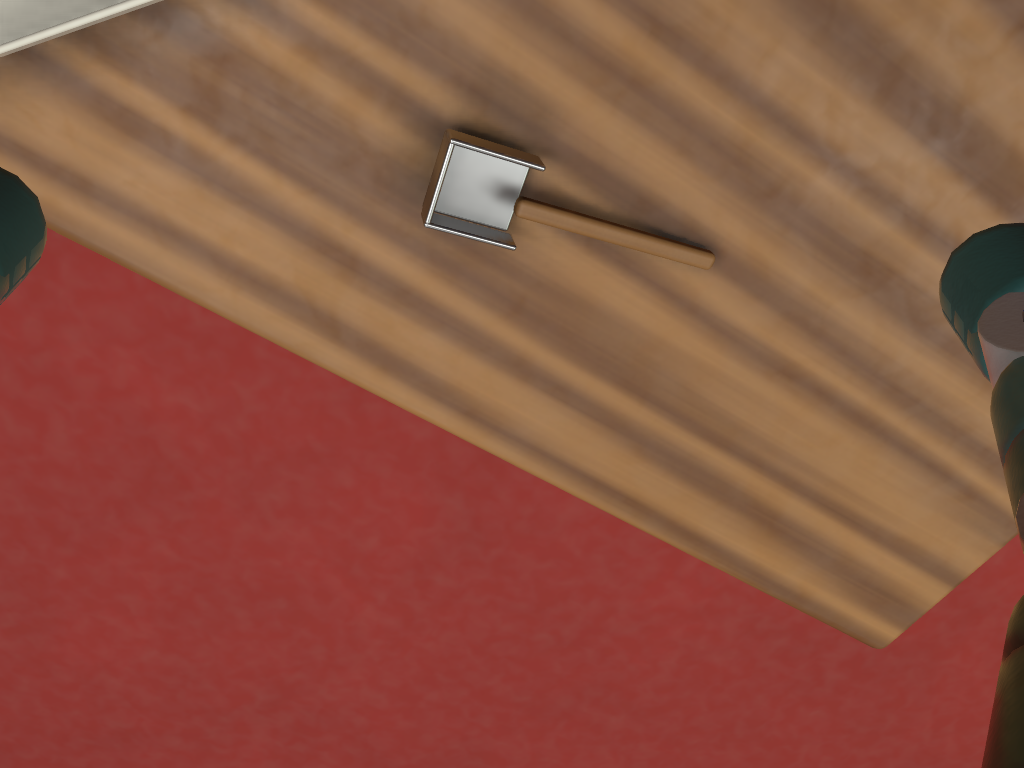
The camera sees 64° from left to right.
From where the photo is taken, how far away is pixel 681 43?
477mm

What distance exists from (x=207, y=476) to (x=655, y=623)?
985 mm

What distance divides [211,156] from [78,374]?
1.125 metres

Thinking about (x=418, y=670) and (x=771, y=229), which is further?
(x=418, y=670)

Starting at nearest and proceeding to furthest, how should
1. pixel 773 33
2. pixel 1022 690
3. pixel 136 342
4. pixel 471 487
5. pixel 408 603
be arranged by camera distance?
pixel 1022 690 < pixel 773 33 < pixel 136 342 < pixel 471 487 < pixel 408 603

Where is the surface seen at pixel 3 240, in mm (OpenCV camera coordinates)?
(-63, -18, 101)

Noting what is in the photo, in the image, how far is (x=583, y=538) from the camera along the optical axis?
165.6 centimetres

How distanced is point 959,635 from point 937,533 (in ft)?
4.558

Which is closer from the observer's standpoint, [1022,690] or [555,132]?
[1022,690]

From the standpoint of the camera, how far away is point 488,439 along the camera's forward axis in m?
0.608

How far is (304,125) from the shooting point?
496 mm

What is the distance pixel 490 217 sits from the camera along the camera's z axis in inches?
20.39

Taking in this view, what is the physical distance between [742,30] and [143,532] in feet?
5.032

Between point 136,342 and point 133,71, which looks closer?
point 133,71

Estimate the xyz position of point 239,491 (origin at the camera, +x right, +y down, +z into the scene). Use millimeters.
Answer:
(-531, 209, 1585)

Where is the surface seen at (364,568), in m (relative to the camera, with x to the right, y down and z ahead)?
(-0.306, 0.382, 1.685)

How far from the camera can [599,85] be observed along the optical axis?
1.599 feet

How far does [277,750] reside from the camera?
1959mm

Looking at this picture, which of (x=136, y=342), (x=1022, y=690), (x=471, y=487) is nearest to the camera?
(x=1022, y=690)

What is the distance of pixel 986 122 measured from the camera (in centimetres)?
50.1

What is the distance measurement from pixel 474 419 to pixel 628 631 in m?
1.324

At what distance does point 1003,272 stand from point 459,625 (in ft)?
5.773

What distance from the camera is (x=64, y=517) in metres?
1.609
